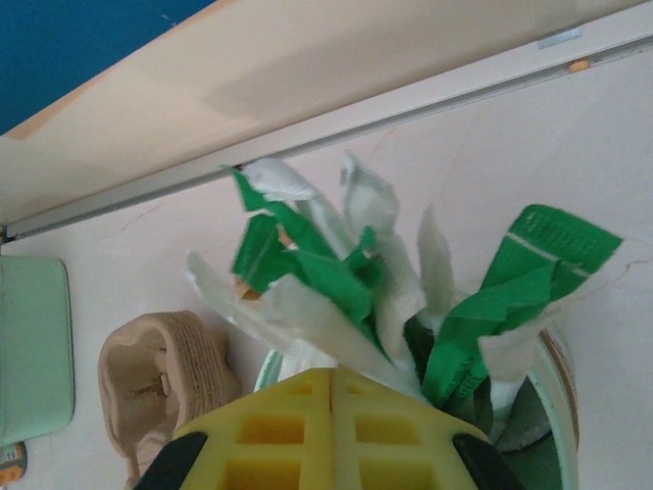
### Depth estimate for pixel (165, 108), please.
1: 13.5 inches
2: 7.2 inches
1

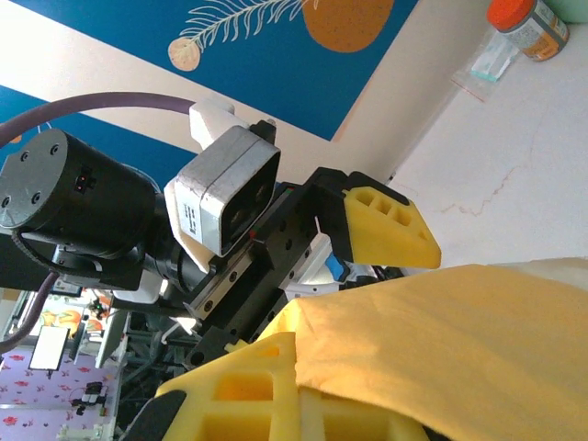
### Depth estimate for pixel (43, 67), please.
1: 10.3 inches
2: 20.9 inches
2

